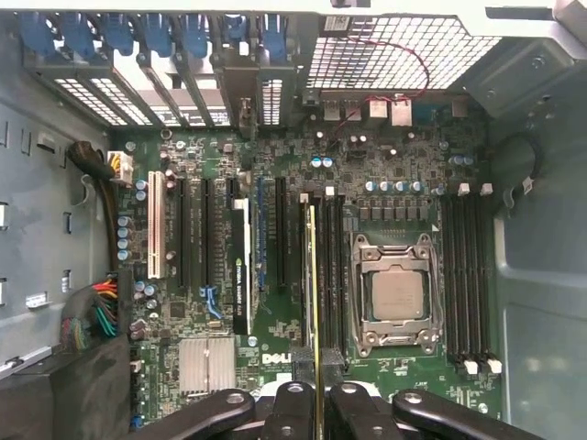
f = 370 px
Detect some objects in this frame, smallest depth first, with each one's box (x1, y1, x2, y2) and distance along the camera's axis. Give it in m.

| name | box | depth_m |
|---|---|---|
| silver heatsink | [179, 336, 236, 394] | 0.288 |
| green motherboard | [114, 111, 502, 423] | 0.315 |

